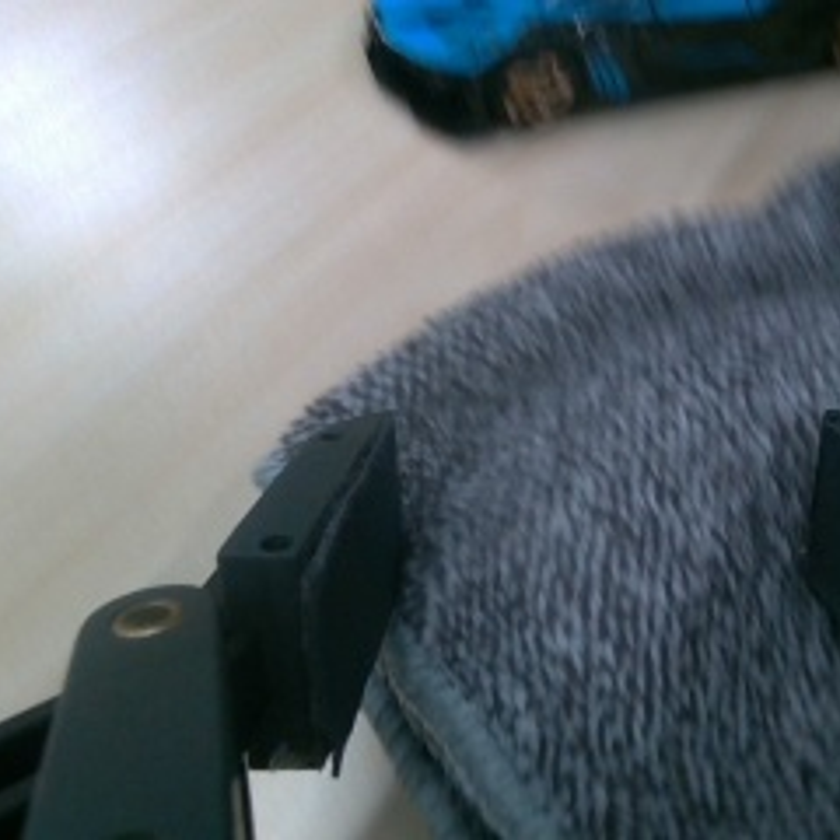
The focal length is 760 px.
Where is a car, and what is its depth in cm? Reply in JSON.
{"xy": [488, 61], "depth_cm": 17.0}
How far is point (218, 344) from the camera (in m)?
0.15
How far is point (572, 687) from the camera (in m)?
0.08
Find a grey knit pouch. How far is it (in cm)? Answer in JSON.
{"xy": [621, 691], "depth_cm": 8.2}
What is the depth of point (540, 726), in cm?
8.1
